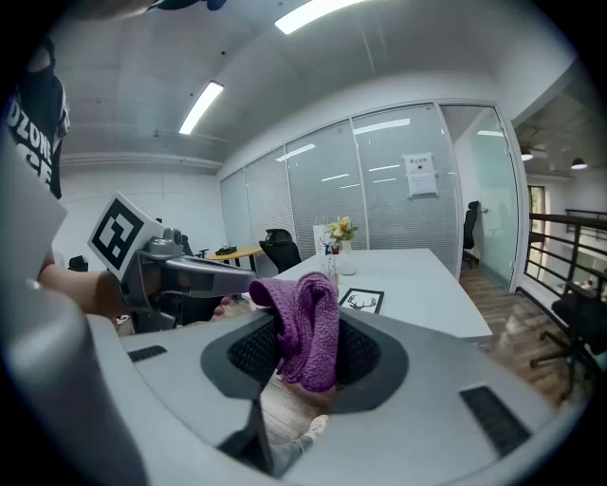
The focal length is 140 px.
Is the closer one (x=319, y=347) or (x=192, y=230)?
(x=319, y=347)

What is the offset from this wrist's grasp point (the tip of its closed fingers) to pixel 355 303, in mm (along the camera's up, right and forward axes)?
(-184, 188, 380)

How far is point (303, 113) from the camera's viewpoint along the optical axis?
1.680 meters

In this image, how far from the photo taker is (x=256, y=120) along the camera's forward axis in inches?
83.30

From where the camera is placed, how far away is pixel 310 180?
1.829 m

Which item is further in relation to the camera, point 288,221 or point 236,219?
point 236,219

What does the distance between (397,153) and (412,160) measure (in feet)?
0.562

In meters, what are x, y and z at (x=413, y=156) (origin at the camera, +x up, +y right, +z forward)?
(0.865, 1.124, 1.159)

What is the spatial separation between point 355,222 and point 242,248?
1854mm

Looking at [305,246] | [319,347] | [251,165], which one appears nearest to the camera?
[319,347]

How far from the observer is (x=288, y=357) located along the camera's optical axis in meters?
0.080

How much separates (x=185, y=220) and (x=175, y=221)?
20.3cm

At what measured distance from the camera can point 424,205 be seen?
1.210 m

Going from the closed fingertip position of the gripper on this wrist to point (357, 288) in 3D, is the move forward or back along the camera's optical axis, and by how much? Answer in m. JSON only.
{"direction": "forward", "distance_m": 0.501}

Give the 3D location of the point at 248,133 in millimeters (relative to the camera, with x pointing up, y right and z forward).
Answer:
(2042, -1122, 2285)

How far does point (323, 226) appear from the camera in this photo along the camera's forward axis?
125.8cm

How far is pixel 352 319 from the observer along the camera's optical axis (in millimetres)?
81

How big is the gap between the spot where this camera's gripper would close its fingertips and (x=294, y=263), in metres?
1.241

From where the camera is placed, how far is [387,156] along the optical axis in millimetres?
1303

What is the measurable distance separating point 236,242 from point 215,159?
6.589 ft

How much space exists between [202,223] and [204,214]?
0.201 m

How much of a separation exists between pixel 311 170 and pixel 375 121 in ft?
3.225

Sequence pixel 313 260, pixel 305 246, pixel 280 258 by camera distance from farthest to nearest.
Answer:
pixel 305 246
pixel 280 258
pixel 313 260

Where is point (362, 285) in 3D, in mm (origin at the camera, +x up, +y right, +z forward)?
(-216, 264, 626)

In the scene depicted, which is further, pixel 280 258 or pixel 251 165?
pixel 251 165

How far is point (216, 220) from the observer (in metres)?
3.057

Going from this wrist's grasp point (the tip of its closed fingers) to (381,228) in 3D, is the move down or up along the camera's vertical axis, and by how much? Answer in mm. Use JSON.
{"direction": "up", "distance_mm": 173}
